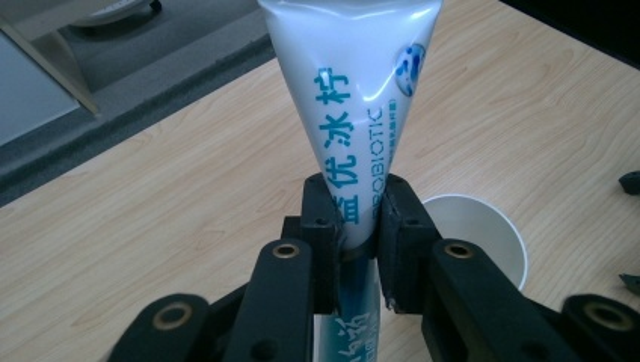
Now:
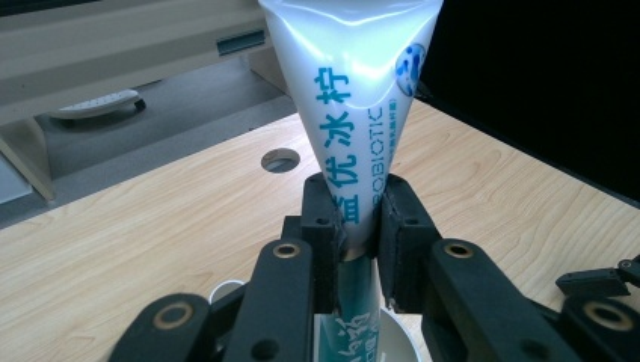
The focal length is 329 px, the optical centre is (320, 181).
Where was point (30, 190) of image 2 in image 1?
[78, 105]
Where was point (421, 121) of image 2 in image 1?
[488, 19]
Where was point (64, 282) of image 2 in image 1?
[182, 190]
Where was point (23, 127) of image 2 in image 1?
[52, 40]
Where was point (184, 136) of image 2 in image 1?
[209, 39]
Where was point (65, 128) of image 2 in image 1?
[88, 37]
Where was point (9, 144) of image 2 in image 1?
[46, 58]
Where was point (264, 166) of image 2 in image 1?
hidden
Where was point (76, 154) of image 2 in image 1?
[106, 65]
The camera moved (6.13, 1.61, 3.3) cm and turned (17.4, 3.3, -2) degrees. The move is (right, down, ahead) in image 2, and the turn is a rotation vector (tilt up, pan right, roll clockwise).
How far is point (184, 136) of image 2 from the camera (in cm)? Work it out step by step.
Same point in image 1: (209, 39)
Lens distortion: small
Without the rotation = (209, 39) rotated by (-17.4, -3.3, 2) degrees = (200, 141)
Parallax in x = 200 - 184 = 16 px
Pixels from centre = 200 - 320 = -120 px
Depth = (focal length * move right - pixels from centre * move ahead) / parallax = (329 * 6.13 - (-120) * 3.3) / 16 = (2016.77 - (-396)) / 16 = 2412.77 / 16 = 150.8 cm
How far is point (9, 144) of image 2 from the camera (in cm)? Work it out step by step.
Same point in image 1: (46, 58)
Lens distortion: small
Without the rotation = (46, 58) rotated by (-17.4, -3.3, 2) degrees = (36, 151)
Parallax in x = 36 - 9 = 27 px
Pixels from centre = 36 - 320 = -284 px
Depth = (focal length * move right - pixels from centre * move ahead) / parallax = (329 * 6.13 - (-284) * 3.3) / 27 = (2016.77 - (-937.2)) / 27 = 2953.97 / 27 = 109.4 cm
